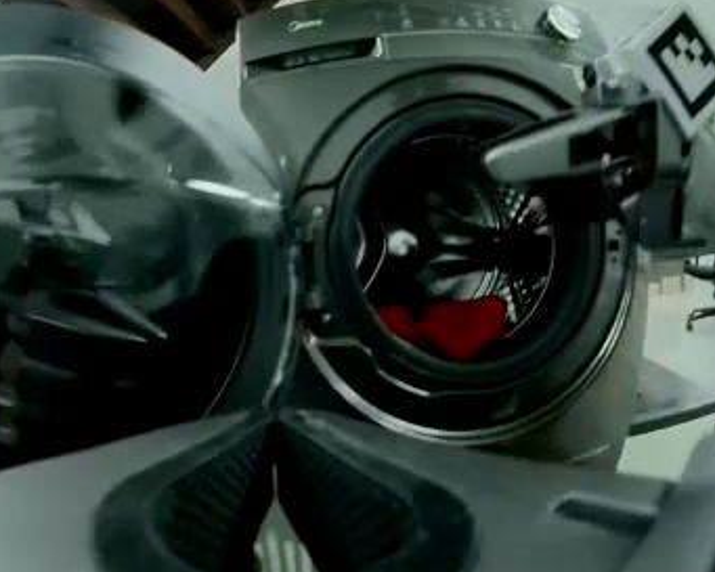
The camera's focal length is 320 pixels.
Prompt: Now determine: pixel (466, 350) or pixel (363, 401), which is farther from the camera? Format: JSON
Response: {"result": "pixel (466, 350)"}

Prompt: What's the distance to the garment seen at (447, 327) from the camera position (centimeters)? Format: JSON
Response: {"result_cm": 50.4}

Prompt: What's the camera depth reading for pixel (254, 95) (centimeters)? Format: JSON
Response: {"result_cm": 36.1}

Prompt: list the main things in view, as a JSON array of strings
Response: ["front-loading washing machine", "washer door", "cloth in the drum", "gripper fingers at the bottom", "robot gripper or tool at the right", "square tag"]

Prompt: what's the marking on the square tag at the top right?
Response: black and white blocky squares, like a fiducial marker

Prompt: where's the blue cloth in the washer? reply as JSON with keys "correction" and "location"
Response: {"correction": "the cloth is red, not blue", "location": "at the bottom of the drum"}

